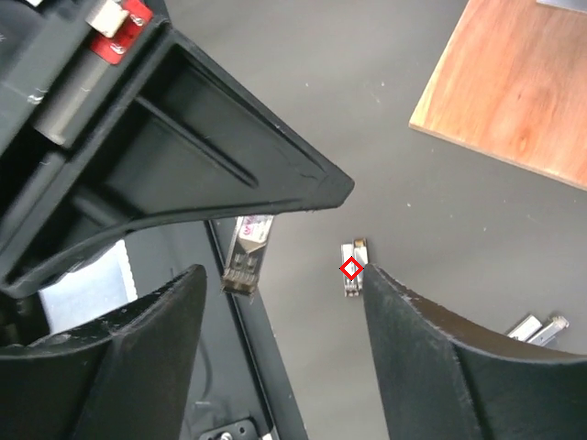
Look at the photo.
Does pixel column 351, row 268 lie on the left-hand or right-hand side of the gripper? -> Looks like right.
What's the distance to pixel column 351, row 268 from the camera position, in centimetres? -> About 39.0 centimetres from the camera.
